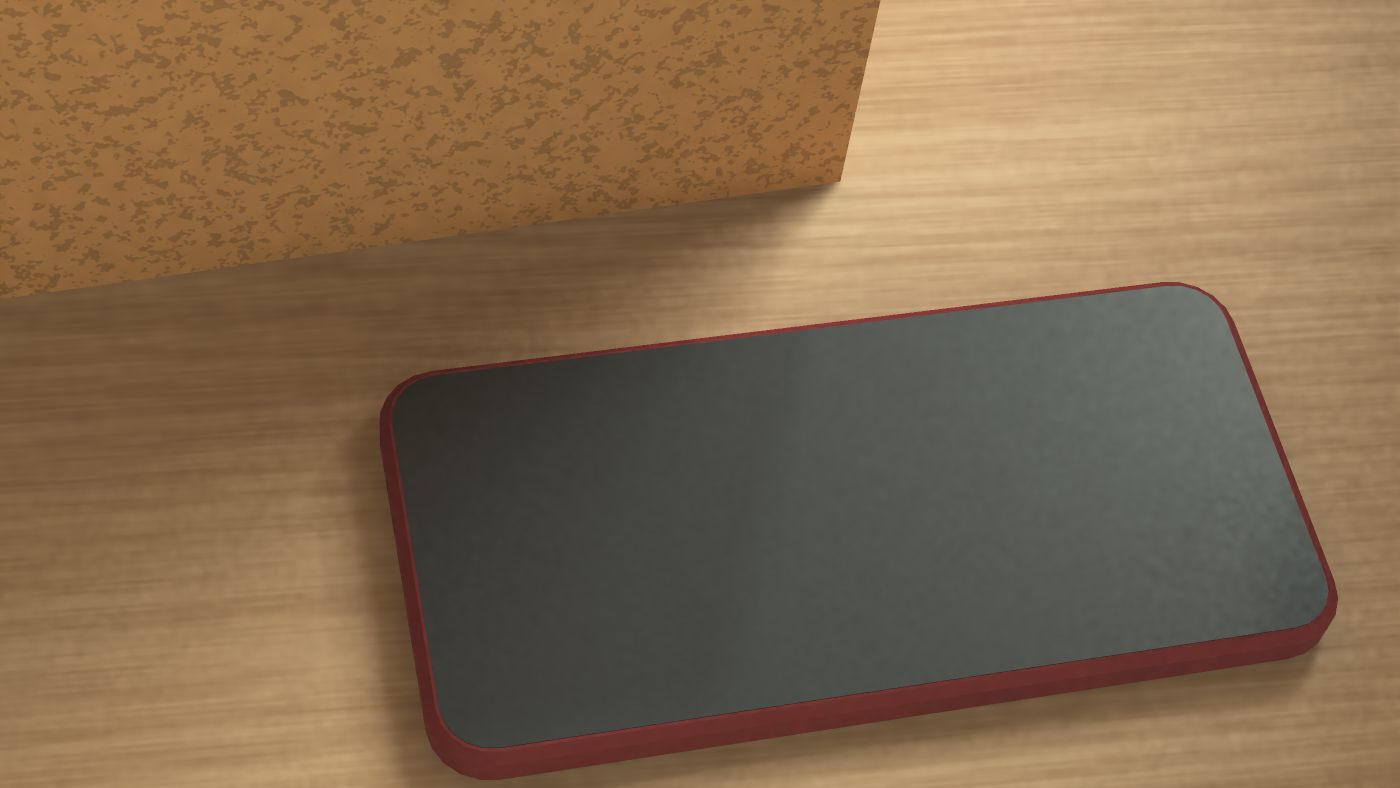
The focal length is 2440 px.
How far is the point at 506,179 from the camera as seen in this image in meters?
0.398

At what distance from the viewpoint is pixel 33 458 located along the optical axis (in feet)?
1.237

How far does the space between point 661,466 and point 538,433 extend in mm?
20

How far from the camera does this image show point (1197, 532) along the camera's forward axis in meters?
0.379

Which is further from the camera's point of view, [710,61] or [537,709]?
[710,61]

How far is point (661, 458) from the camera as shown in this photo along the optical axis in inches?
14.86

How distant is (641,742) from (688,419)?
55mm

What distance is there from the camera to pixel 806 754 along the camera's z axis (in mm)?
361

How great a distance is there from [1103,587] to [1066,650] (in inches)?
0.51

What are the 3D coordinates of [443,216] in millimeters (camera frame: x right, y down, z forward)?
(-42, -29, 402)

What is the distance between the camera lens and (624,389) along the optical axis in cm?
38.4

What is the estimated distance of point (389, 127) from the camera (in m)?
0.380

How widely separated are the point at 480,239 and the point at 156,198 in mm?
55

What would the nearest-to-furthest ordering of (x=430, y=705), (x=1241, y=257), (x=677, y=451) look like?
(x=430, y=705) < (x=677, y=451) < (x=1241, y=257)

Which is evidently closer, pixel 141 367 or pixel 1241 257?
pixel 141 367

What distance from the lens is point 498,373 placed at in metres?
0.383

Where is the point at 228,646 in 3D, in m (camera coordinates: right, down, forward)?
(-0.070, 0.038, 0.363)

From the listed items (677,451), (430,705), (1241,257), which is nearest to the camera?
(430,705)

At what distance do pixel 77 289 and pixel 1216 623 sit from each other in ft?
0.617

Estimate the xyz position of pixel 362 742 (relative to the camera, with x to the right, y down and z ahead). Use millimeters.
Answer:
(-49, 51, 356)

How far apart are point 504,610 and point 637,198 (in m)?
0.084

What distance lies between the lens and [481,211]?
40.4cm
